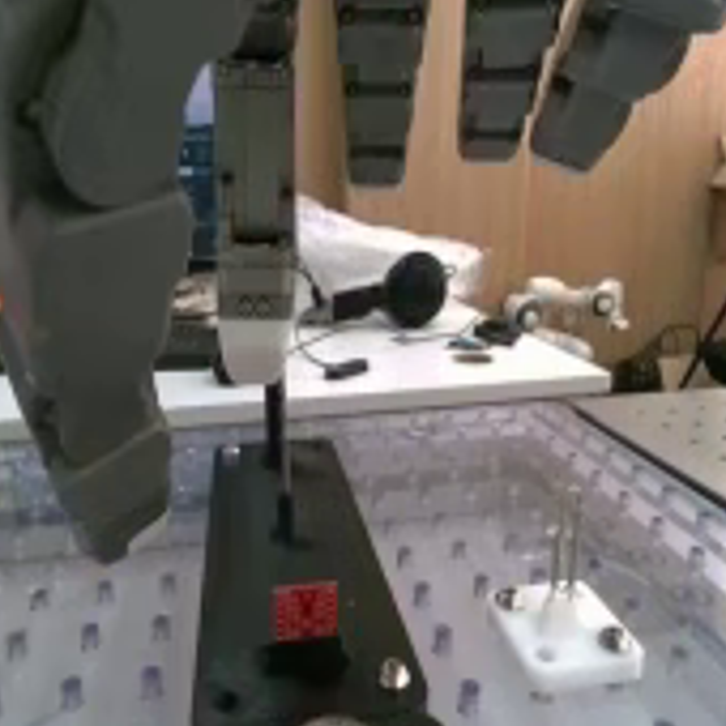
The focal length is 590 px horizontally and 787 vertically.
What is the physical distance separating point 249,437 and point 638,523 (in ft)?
0.738

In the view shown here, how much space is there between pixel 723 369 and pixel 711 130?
1.171m

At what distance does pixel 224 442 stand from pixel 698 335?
129.66 inches

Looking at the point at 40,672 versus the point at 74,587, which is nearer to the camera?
the point at 40,672

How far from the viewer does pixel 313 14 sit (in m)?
2.655

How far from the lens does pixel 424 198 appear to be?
8.483 feet

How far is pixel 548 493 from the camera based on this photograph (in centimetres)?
30.9

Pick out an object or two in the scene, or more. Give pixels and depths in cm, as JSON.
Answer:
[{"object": "small red board", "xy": [305, 612], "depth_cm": 17.7}]

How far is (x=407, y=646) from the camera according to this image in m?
0.188

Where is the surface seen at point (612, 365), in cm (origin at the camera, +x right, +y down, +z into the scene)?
(128.8, 0.9, 305.8)

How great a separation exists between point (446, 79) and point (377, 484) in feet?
8.052

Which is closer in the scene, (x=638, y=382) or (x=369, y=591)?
(x=369, y=591)

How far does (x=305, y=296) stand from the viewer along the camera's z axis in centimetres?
118.4

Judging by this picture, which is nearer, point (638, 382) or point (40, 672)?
point (40, 672)

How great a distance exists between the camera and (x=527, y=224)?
282.2 cm

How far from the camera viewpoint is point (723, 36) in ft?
9.657

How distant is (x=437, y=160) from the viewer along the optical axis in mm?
2579

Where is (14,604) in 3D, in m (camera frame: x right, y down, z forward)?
(-0.136, 0.071, 0.222)
